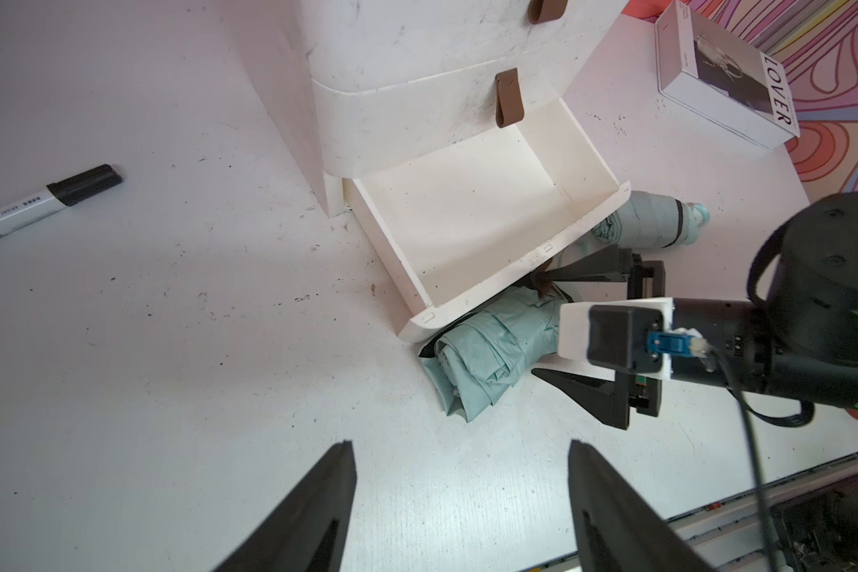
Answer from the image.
Operator: Sideways and up-down adjustment to point the claw at the marker pen at pixel (84,187) in inches? Reply in plain English.
Robot: Go 11.2 in to the left and 1.5 in up.
Operator: From the tips of the fingers, how far forward along the approach axis is the marker pen at pixel (84,187) in inches? Reply in plain English.
Robot: Approximately 7.2 in.
Operator: In the approach direction, what's the distance between the fingertips and the white drawer at pixel (465,215) in inches? Reply in plain English.
Robot: Around 10.9 in to go.
